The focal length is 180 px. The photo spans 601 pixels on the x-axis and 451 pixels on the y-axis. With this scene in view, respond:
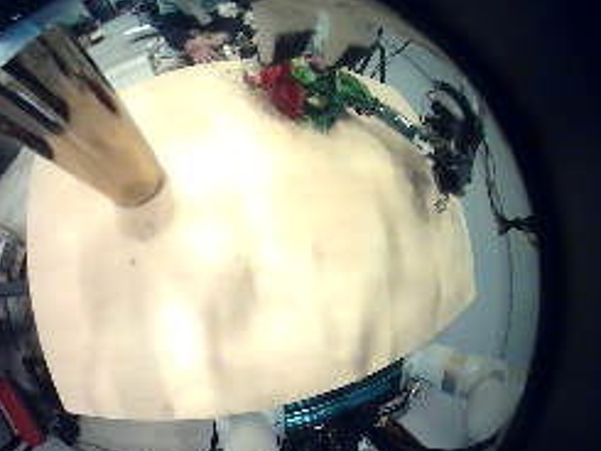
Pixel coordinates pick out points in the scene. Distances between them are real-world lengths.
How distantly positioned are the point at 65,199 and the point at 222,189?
0.325 m

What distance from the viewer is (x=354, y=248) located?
1.114 feet

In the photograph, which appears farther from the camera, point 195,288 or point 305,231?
point 305,231

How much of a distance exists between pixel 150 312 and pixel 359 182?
437 millimetres

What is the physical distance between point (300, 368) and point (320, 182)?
311 millimetres

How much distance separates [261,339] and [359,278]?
0.195m

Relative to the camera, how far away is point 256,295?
0.254 m

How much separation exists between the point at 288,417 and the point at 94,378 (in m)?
0.413

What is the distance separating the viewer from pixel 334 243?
32.6cm

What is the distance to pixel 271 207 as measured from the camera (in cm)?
30.1

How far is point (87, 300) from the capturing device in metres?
0.138

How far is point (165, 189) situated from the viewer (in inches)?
9.73

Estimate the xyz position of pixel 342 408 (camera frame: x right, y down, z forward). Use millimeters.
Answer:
(152, 380, 314)

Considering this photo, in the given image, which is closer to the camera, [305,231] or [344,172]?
[305,231]

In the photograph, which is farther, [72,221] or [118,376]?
[72,221]

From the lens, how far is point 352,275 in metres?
0.325

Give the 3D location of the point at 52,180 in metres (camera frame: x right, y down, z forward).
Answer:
(-0.476, -0.169, 0.160)

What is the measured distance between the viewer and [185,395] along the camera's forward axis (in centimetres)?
16.3

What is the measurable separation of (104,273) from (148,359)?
167 millimetres

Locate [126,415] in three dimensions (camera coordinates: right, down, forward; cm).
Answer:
(-26.0, 32.8, 9.6)

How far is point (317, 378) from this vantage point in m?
0.258
